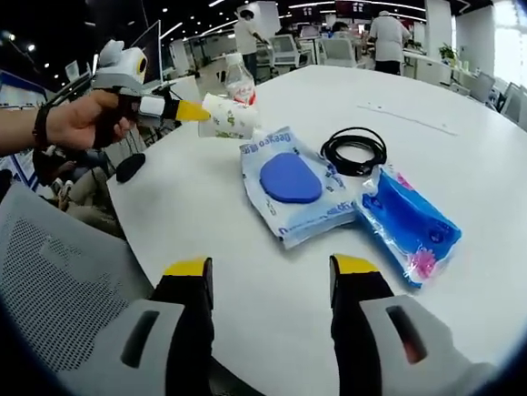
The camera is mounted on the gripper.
which direction in depth does the paper cup travel to get to the blue tissue pack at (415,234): farther from the camera or closer to it?
closer
Assuming the paper cup stays put, should the blue tissue pack be carried down or up in the picture to reach it?
up
Is the paper cup wider than 32 millimetres in width?
Yes.
in the frame, does the blue tissue pack sit left or right of the paper cup?
right
